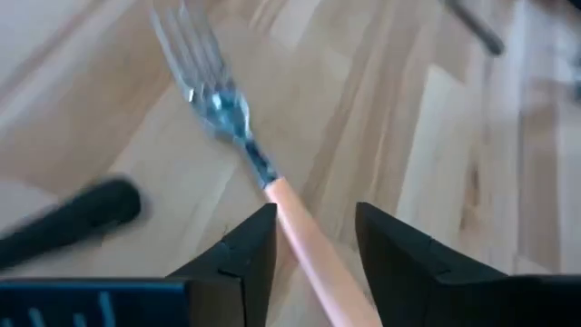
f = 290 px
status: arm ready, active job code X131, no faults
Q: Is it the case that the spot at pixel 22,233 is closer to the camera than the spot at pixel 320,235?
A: Yes.
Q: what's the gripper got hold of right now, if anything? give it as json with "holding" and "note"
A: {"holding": null, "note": "the fingers look open around the fork's handle, with no clear grip on it"}
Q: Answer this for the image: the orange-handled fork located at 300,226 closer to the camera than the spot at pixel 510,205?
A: Yes.
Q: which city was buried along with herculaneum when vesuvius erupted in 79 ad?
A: pompeii
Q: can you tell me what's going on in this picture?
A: a fork with a pale pinkish-orange handle is lying on a wooden surface made of light and darker strips. two black gripper fingers sit either side of its handle. there's a blurry black rounded object on the left and a thin dark one near the top right.
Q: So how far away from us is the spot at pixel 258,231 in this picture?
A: 80 millimeters.
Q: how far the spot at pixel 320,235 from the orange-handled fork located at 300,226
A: 12 millimeters.
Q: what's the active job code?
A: X131
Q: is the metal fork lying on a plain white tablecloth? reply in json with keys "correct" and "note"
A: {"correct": false, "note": "the fork is lying on a wooden surface, not a white tablecloth"}
